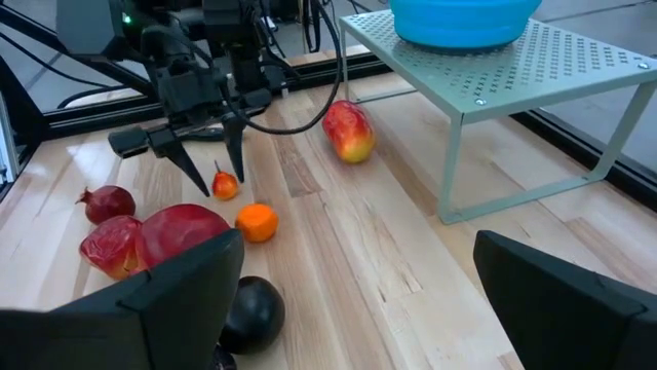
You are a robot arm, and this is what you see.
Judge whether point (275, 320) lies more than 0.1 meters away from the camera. Yes
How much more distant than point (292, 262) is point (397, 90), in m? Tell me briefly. It's 0.271 meters farther away.
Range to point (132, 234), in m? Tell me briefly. Estimated at 0.304 meters.
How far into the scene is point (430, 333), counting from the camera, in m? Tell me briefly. Close to 0.269 meters.
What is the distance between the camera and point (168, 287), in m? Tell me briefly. It's 0.067 meters away.
